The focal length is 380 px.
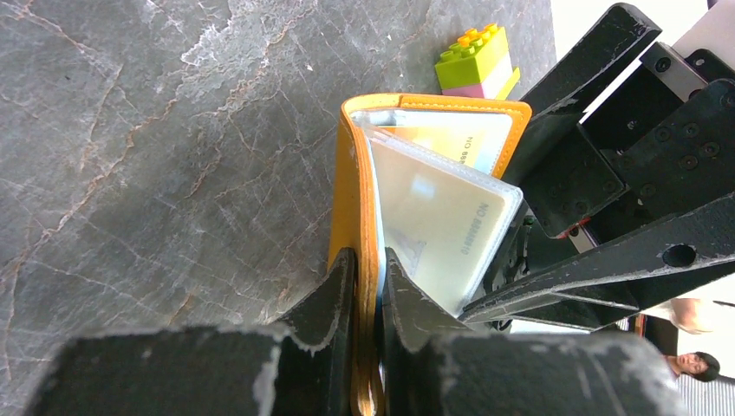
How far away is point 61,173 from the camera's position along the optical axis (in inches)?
4.29

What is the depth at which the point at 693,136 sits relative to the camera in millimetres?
145

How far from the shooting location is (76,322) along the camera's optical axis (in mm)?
114

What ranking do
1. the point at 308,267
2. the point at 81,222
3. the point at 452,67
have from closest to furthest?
the point at 81,222 < the point at 308,267 < the point at 452,67

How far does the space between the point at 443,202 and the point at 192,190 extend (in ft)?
0.309

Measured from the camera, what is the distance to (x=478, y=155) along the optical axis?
0.160m

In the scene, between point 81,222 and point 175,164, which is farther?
point 175,164

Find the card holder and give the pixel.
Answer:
[351,173]

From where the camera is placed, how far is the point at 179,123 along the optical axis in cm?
13.4

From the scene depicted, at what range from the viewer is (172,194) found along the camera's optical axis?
0.440ft

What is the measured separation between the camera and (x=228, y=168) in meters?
0.150

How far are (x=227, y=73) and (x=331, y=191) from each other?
0.075 metres

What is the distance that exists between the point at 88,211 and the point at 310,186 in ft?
0.300

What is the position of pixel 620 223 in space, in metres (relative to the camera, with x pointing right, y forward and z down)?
(0.121, 0.183, 0.007)

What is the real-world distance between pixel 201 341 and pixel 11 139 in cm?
11.1

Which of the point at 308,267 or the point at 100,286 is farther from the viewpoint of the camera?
the point at 308,267

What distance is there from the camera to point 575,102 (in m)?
0.164

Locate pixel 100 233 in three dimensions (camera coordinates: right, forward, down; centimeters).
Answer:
(-8.7, 11.7, 0.8)
